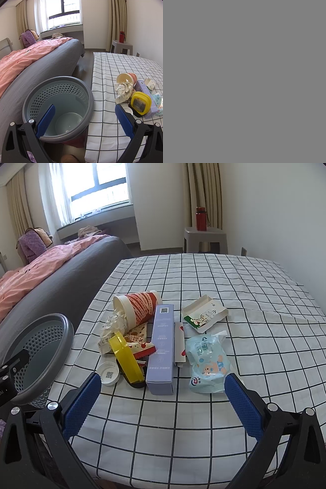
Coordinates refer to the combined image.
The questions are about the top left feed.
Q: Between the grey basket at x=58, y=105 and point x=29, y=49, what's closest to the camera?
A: The grey basket at x=58, y=105
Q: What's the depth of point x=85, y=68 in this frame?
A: About 132.6 cm
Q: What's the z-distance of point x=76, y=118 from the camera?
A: About 41.4 cm
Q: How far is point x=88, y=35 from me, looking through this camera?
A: About 174.2 cm
